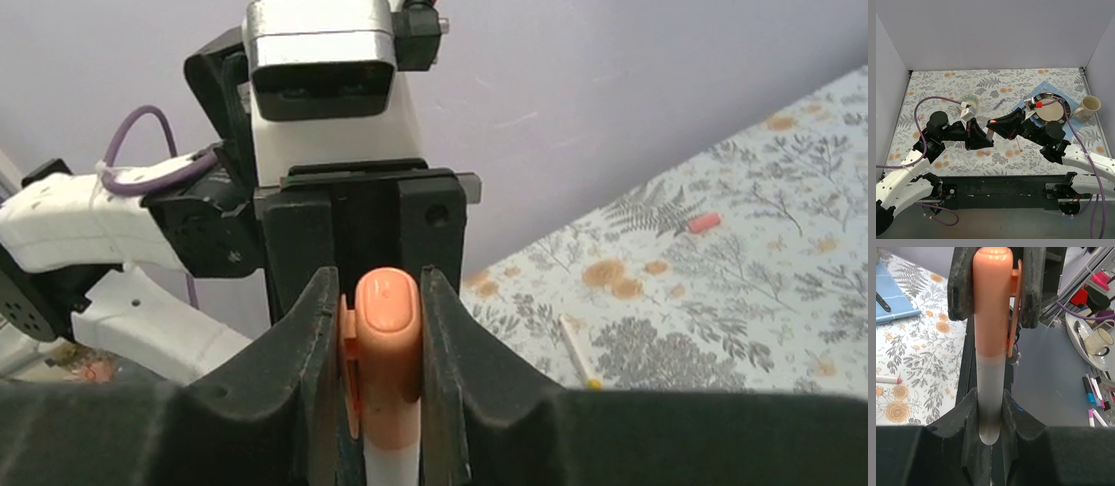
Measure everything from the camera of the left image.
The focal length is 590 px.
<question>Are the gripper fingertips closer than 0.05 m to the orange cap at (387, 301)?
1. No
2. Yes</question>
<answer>2</answer>
